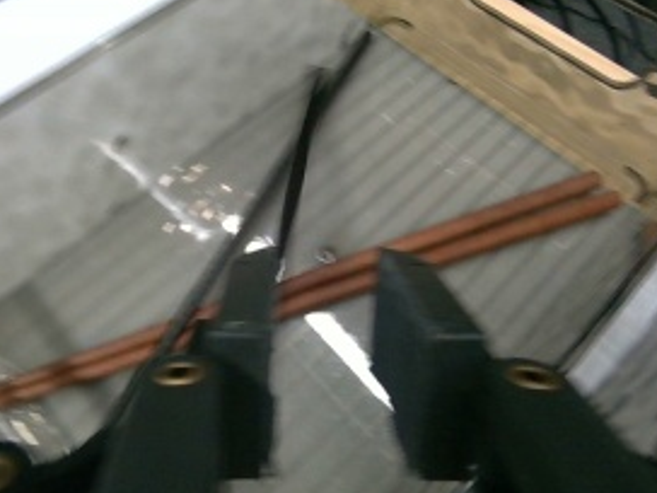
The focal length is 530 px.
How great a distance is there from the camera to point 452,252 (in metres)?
0.209

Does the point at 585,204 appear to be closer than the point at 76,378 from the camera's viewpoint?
No

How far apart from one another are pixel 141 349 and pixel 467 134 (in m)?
0.168

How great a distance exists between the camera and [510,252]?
8.57 inches

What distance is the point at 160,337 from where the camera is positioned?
0.594 ft

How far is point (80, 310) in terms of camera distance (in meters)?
0.192

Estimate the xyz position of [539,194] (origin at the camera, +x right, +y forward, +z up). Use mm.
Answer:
(85, 223, 21)

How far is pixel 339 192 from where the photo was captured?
22.5 centimetres

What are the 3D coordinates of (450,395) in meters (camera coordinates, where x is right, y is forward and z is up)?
(0.016, 0.073, -0.020)

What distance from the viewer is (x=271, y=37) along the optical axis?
0.217m

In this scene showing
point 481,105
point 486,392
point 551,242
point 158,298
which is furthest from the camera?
point 481,105

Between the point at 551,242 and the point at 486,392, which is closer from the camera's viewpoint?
the point at 486,392

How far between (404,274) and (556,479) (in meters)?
0.043

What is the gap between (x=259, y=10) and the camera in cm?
20.1

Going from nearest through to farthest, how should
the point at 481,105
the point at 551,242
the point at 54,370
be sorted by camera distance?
the point at 54,370
the point at 551,242
the point at 481,105

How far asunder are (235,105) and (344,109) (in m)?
0.051

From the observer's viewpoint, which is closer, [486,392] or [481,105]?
[486,392]

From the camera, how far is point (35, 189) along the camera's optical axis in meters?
0.172

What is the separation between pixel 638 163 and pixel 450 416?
0.651ft

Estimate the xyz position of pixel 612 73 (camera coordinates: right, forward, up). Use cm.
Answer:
(11.2, 22.2, 6.9)

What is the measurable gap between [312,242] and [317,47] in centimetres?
9.9

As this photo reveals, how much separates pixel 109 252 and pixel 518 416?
17.9cm

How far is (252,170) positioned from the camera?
22.7 centimetres
